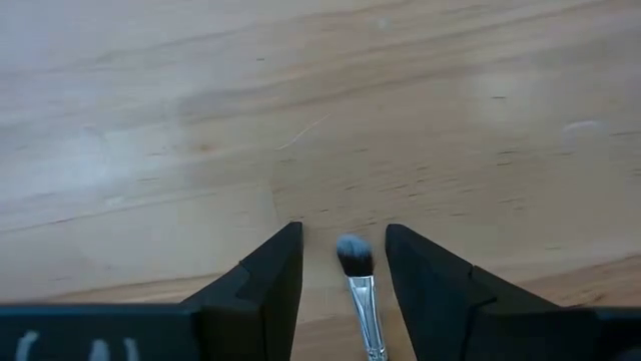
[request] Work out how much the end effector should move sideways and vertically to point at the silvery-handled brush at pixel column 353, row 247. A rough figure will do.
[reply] 0 millimetres to the right; 2 millimetres down
